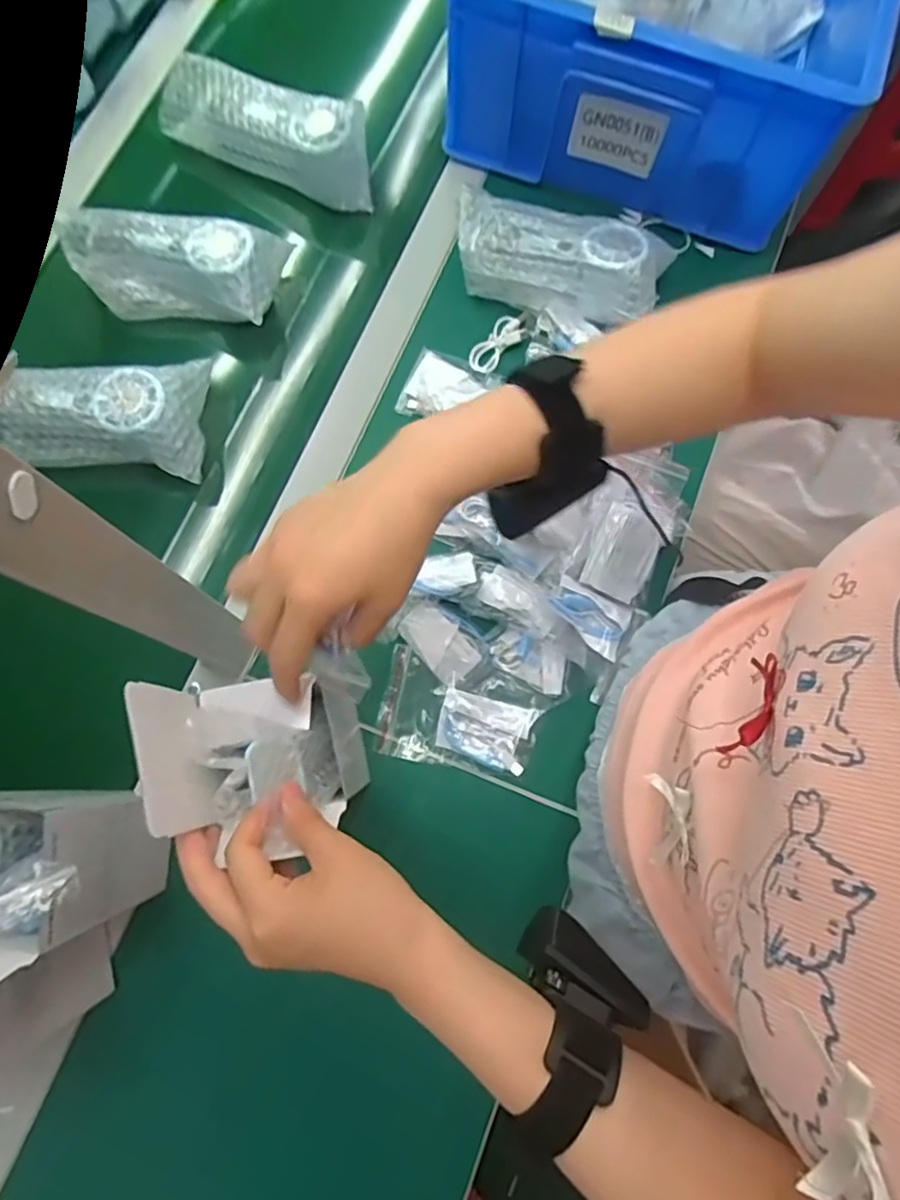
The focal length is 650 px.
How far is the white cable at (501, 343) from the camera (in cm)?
59.6
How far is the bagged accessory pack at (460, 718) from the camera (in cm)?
51.5
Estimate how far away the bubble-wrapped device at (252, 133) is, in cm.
59.8
